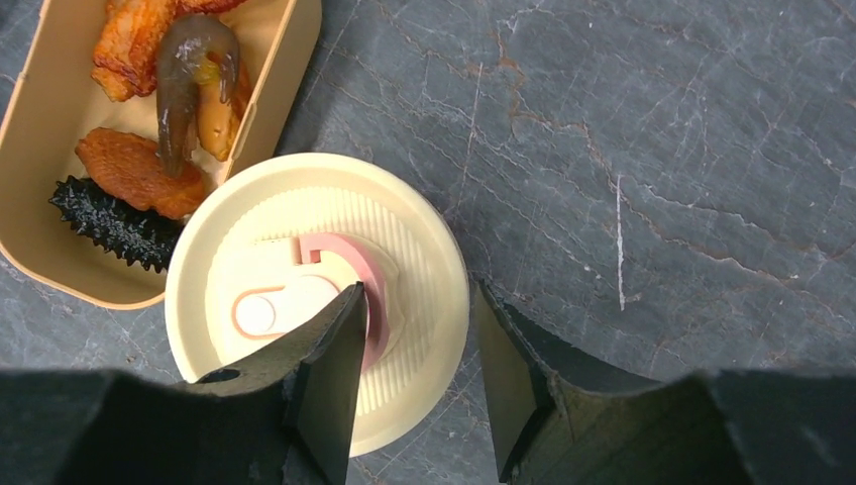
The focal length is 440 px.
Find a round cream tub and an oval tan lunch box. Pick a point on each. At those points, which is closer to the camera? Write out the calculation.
Round cream tub: pixel (404, 217), depth ~ 16.4 cm
Oval tan lunch box: pixel (45, 152), depth ~ 20.7 cm
Comparison: 16.4 < 20.7
Closer: round cream tub
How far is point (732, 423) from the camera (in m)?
0.032
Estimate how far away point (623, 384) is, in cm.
6.6
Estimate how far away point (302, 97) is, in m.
0.226
